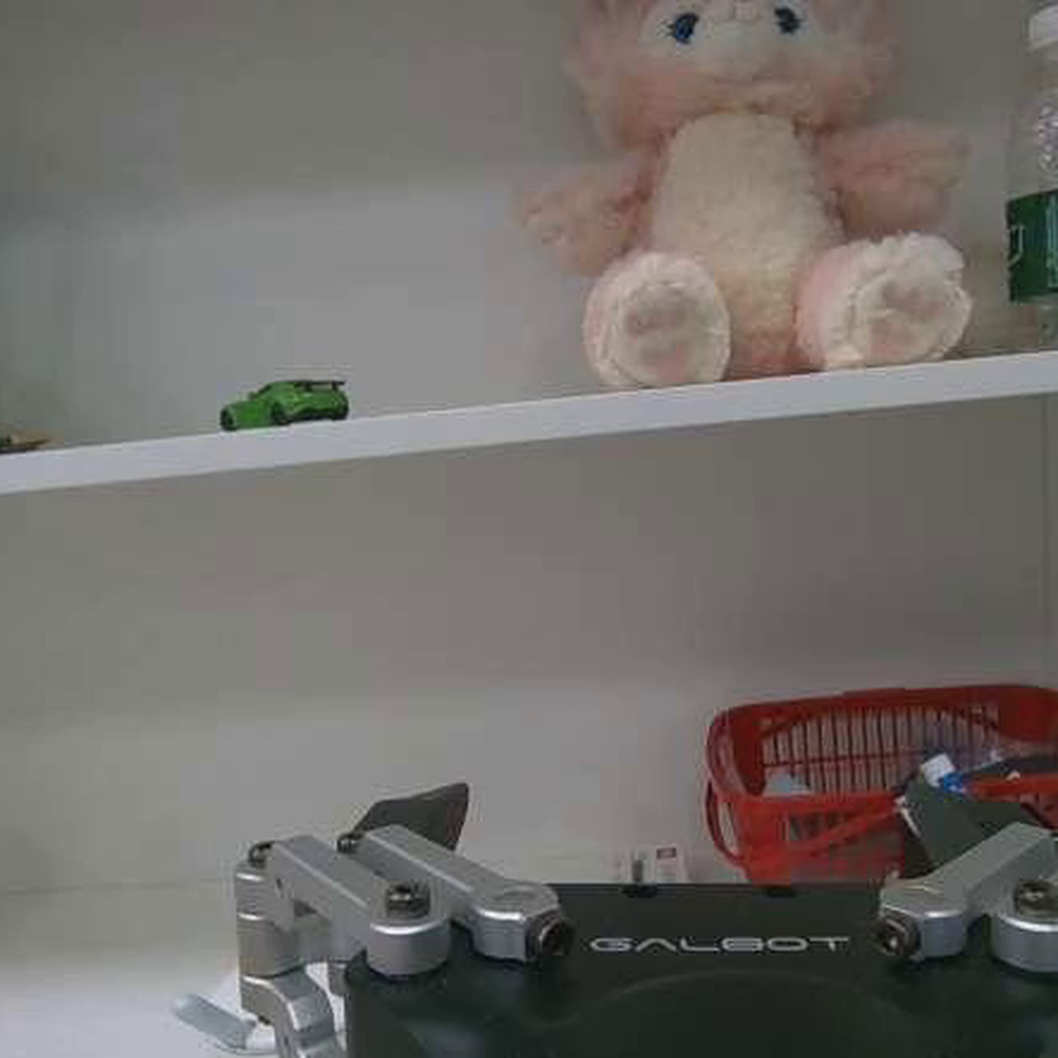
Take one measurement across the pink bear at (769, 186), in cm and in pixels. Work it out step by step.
Physical span ≈ 23.9 cm
Edges: (530, 198), (957, 178)
Span in pixels = √((957 − 530)² + (198 − 178)²) = 427 px
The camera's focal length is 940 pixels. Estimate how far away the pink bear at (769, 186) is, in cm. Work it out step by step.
Depth = focal length × physical span / span in pixels = 940 × 23.9 / 427 = 52.6 cm
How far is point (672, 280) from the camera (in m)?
0.43
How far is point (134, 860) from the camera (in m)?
0.76
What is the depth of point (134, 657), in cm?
72.2
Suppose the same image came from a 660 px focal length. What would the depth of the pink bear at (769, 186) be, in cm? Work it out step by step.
Depth = focal length × physical span / span in pixels = 660 × 23.9 / 427 = 36.9 cm
